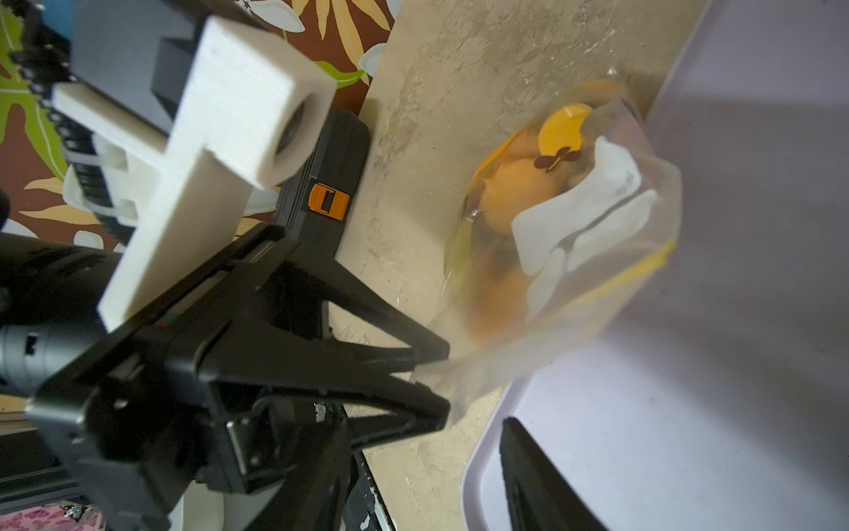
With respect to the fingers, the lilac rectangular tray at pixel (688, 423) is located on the right.
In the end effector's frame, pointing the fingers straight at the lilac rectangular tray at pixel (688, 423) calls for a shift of 0.125 m right and 0.037 m down.
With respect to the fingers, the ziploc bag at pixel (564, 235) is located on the right.
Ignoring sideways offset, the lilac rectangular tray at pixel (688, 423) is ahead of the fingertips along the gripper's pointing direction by 0.033 m.
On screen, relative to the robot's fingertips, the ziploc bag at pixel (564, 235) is higher.
